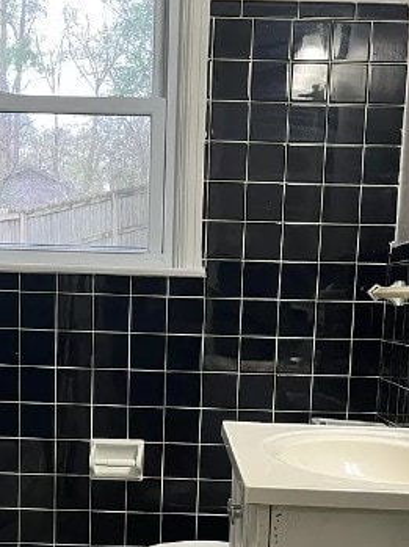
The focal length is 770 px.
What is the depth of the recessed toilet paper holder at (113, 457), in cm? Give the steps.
Edge pixels: (88, 460), (144, 460)
Actual span ≈ 18.4 cm
Span in pixels = 144 - 88 = 56 px
Depth = focal length * actual span / span in pixels = 770 * 18.4 / 56 = 253.0 cm
